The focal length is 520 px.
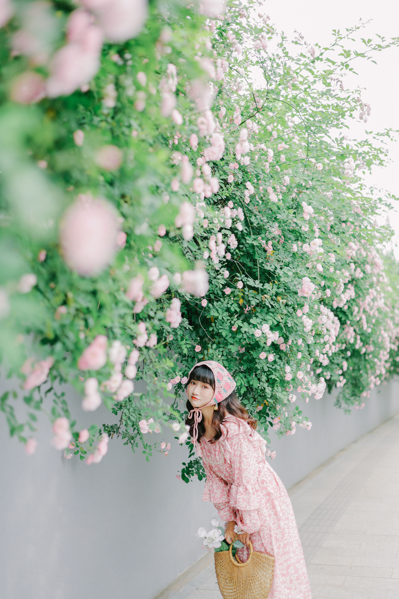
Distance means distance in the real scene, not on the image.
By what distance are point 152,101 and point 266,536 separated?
7.07ft

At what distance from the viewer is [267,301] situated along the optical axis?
10.4 ft

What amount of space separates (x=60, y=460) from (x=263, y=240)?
5.64 feet

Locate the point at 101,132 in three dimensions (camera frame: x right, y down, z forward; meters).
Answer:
(-0.21, -0.35, 1.11)

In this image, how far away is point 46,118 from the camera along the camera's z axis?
1.01 meters

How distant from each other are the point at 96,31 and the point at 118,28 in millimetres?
52

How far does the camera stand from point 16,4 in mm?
945

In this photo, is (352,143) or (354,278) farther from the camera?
(354,278)

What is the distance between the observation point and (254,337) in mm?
3158

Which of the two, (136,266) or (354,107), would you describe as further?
(354,107)

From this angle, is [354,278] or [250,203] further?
[354,278]

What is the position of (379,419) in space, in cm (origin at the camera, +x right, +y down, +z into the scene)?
(489, 326, 1422)

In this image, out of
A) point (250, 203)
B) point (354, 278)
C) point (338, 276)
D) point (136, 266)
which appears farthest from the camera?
point (354, 278)

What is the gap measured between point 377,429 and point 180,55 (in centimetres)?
1341

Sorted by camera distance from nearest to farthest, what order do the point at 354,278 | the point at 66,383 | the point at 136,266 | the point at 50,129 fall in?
1. the point at 50,129
2. the point at 136,266
3. the point at 66,383
4. the point at 354,278

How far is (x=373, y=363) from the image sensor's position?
7602 millimetres

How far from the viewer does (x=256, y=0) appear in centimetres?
323

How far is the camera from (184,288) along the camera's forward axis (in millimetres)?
1461

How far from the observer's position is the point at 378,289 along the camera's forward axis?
20.8ft

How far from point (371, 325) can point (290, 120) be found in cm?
374

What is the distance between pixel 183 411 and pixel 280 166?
182 cm

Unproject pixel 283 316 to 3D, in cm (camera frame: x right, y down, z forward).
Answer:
(52, 10, 320)

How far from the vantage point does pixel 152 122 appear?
1225 mm
